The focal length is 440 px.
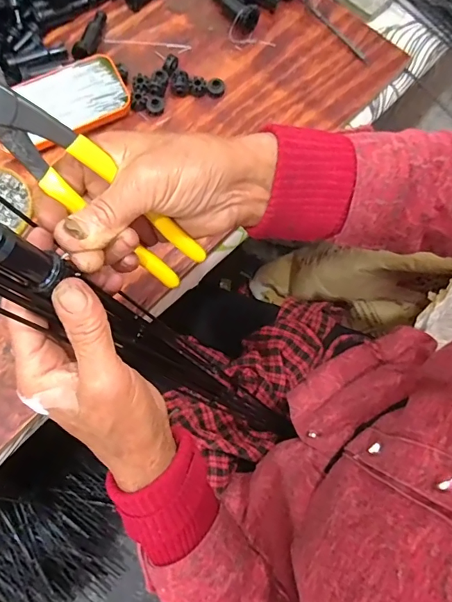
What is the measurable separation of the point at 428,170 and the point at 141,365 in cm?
39.5

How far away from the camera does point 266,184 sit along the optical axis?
0.275 m

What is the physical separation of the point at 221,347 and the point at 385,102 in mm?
381

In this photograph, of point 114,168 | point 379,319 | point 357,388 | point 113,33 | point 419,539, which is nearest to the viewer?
point 419,539

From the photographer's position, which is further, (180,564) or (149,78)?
(149,78)

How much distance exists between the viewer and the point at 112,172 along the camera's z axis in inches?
9.94

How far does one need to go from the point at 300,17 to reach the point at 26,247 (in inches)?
18.84

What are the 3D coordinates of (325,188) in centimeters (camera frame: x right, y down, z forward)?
(6.0, -7.0, 29.0)

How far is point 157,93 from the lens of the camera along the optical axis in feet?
1.590

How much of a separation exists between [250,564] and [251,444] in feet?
0.722

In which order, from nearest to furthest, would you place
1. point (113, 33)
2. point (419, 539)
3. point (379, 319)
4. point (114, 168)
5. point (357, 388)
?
point (419, 539) → point (114, 168) → point (357, 388) → point (113, 33) → point (379, 319)

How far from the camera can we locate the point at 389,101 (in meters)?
0.557

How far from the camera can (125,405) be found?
229 millimetres

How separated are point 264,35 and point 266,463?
0.492 metres

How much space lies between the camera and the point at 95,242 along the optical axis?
24.0 centimetres

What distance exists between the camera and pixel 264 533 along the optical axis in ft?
1.492

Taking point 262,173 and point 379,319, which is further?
point 379,319

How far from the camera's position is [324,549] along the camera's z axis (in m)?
0.258

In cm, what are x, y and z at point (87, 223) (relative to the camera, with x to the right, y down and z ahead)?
(-7.7, -4.2, 23.8)

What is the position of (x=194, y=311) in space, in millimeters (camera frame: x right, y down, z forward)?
(-52, 16, 692)

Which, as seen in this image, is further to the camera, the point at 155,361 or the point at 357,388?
the point at 155,361

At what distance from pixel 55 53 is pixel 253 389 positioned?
0.445 m

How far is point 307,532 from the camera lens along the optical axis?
30.6cm
